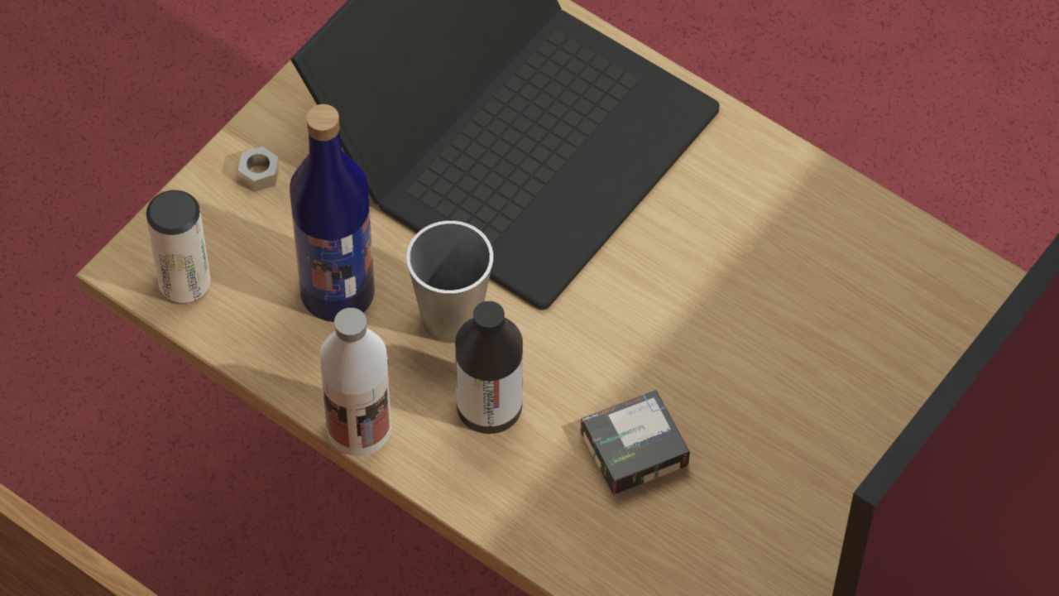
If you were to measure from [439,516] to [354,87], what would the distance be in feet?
1.493

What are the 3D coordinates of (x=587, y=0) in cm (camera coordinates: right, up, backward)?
(7.8, 40.3, -405.5)

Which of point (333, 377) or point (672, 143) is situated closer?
point (333, 377)

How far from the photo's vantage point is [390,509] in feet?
11.921

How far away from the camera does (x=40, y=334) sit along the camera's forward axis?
3763 millimetres

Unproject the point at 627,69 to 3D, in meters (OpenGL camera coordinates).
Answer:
(0.105, 0.243, -3.187)

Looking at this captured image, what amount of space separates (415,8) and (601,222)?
29.1 cm

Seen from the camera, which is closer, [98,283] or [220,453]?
[98,283]

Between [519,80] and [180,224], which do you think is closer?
[180,224]

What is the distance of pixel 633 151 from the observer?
3.131m

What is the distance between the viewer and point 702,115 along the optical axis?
315.6 centimetres

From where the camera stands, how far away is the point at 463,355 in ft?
9.394

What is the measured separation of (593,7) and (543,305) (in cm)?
109.7

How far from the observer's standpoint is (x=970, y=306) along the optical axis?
3.045 m

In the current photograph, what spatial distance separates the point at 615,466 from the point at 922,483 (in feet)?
1.777

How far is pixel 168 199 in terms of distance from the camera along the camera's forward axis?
2945 millimetres

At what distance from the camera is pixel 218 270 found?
10.043 ft
